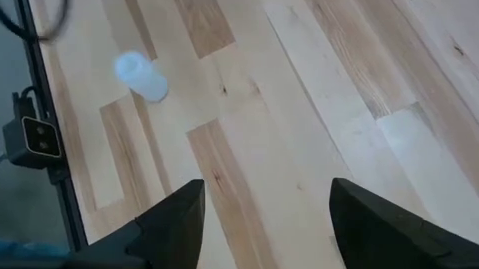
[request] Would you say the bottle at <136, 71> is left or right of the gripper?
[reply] left
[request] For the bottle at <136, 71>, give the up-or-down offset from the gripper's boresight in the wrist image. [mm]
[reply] 7 mm up
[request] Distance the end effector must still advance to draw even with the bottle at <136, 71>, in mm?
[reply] 216 mm
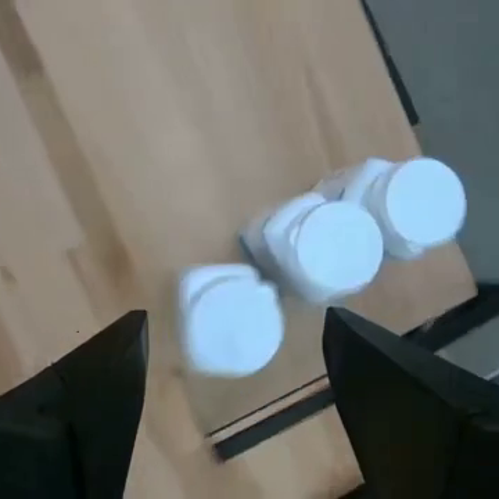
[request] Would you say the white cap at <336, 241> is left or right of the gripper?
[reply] right
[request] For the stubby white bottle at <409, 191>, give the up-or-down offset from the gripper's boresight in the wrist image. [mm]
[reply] 13 mm up
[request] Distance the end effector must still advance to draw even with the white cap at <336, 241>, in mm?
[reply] 77 mm
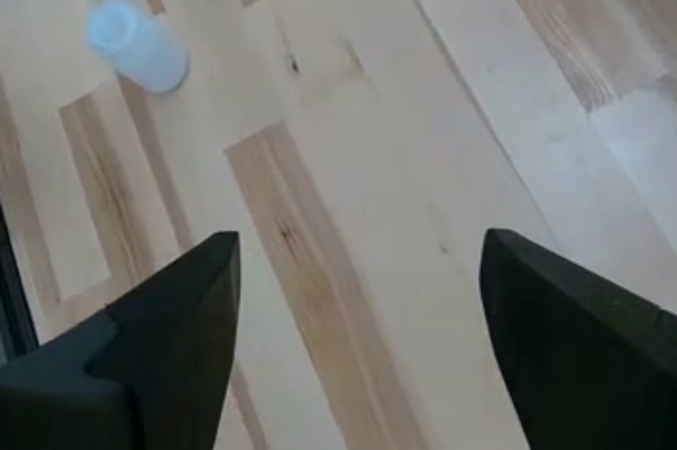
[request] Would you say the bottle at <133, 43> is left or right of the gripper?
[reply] left
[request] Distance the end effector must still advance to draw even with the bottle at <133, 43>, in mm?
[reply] 220 mm
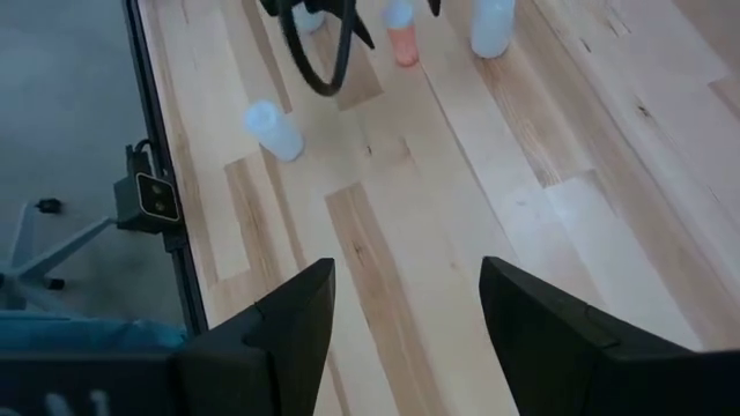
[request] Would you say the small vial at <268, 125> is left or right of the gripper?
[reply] left
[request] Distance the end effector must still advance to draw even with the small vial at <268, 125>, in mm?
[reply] 220 mm
